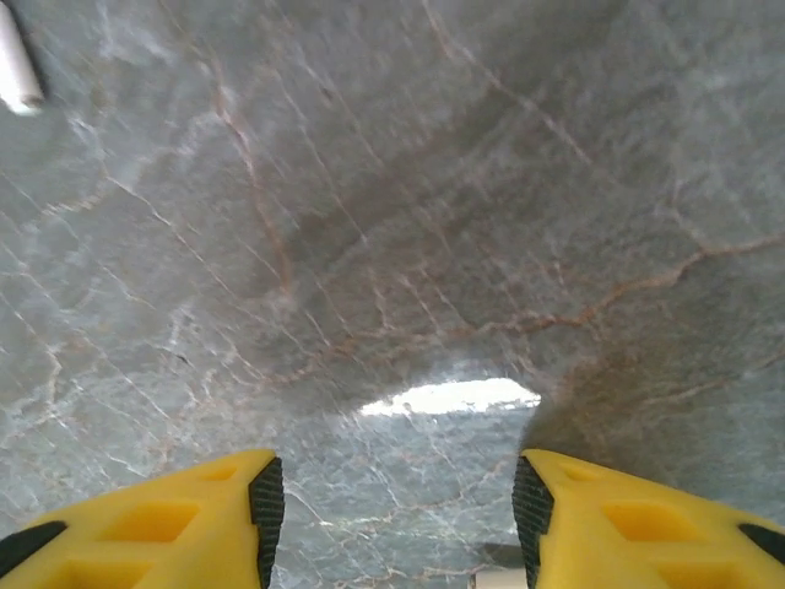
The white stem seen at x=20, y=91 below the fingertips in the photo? No.
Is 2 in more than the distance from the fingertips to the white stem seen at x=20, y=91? No.
